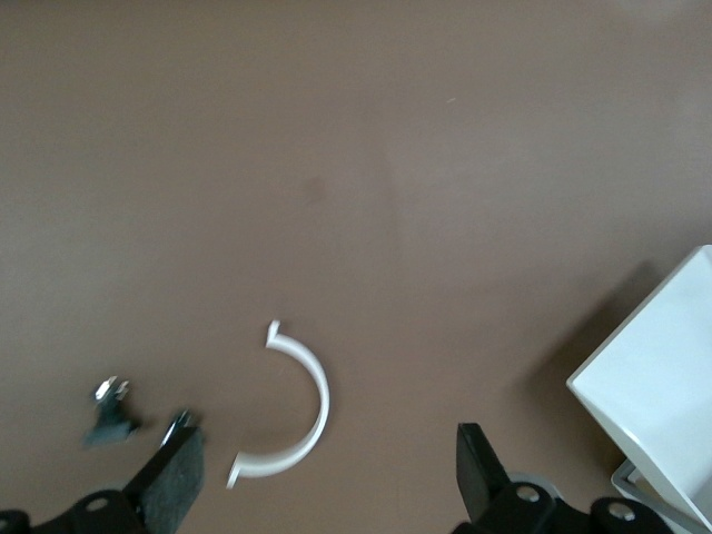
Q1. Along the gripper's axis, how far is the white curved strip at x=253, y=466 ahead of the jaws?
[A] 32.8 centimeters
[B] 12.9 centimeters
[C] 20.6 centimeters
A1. A

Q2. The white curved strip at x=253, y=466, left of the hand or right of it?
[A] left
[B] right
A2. A

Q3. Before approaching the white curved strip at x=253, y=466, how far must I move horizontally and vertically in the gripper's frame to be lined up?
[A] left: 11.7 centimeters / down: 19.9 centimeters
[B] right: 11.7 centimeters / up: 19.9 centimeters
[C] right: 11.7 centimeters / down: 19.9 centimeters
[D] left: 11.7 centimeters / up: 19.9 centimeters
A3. A

